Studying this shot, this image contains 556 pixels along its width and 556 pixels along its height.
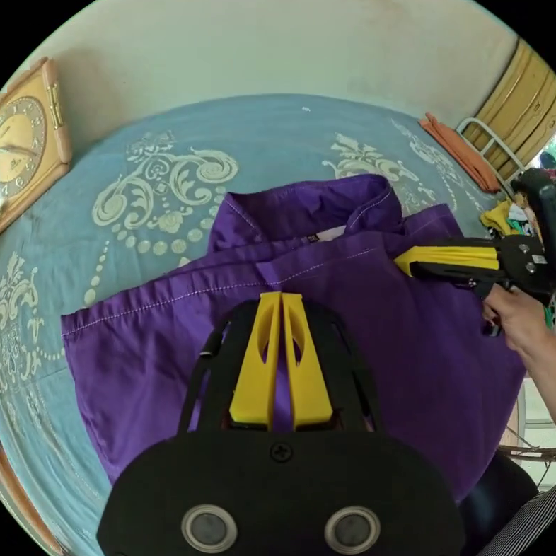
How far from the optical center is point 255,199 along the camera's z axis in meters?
0.301

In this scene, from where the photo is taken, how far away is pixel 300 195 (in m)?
0.313

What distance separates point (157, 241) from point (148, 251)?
0.021 metres

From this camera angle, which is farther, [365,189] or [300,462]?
[365,189]

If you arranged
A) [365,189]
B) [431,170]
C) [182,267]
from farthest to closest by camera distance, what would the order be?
1. [431,170]
2. [365,189]
3. [182,267]

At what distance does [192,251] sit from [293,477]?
0.284 metres

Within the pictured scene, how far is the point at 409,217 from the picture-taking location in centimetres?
30.4

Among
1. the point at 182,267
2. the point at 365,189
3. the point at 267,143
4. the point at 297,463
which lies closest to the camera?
the point at 297,463

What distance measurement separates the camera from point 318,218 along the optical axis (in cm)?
31.4

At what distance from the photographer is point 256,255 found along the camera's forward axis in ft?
0.793

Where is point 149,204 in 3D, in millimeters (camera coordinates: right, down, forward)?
(-225, -136, 299)

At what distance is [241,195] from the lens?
29.0 cm

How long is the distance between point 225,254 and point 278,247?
0.067 metres

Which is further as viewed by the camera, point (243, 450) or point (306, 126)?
point (306, 126)

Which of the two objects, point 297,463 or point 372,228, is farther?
point 372,228

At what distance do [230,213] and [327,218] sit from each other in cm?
15.7

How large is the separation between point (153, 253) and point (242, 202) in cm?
15.4

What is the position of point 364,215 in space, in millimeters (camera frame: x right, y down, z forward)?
(126, -94, 269)

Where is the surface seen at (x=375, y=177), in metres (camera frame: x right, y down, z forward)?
(0.150, -0.161, 0.268)

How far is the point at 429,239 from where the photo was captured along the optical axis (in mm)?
276

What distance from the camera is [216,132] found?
0.402 meters

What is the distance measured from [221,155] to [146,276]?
0.283 metres

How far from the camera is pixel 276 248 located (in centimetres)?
25.1
